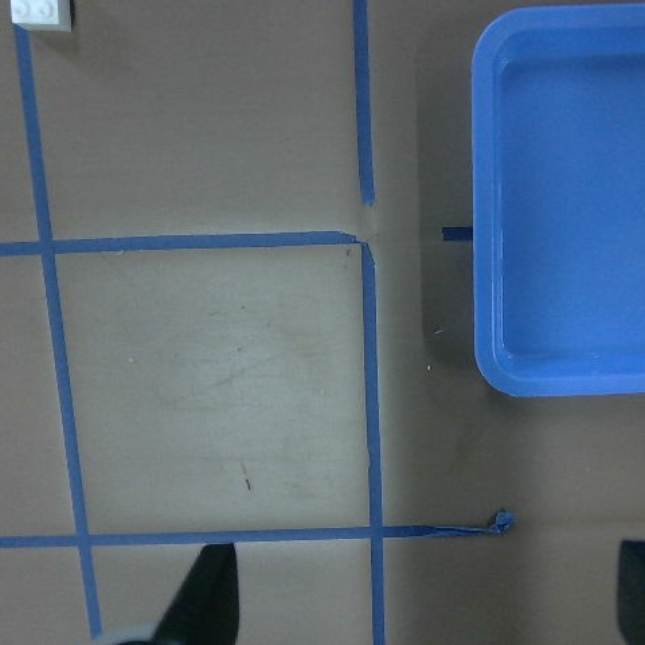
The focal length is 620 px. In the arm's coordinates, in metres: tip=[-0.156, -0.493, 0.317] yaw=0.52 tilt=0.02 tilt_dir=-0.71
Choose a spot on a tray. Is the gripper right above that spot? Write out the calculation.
Tray: pixel (640, 133)
Going straight down, the gripper lands at: (398, 342)
Gap right in the image ≈ 0.177 m
Gap up in the image ≈ 0.151 m
Image right, in the arm's axes = (cos(yaw), sin(yaw)) = (cos(0.52), sin(0.52)) = (0.868, 0.497)
Image up, in the arm's axes = (-sin(yaw), cos(yaw)) = (-0.497, 0.868)
Move = gap right * image right + gap up * image up = 0.177 * (0.868, 0.497) + 0.151 * (-0.497, 0.868) = (0.079, 0.219) m
Target = tip + move = (-0.156, -0.493) + (0.079, 0.219) = (-0.077, -0.274) m
Distance to move = sqrt(0.079^2 + 0.219^2) = 0.233 m
Lined up (within 0.02 m)? 0.233 >= 0.02, so no
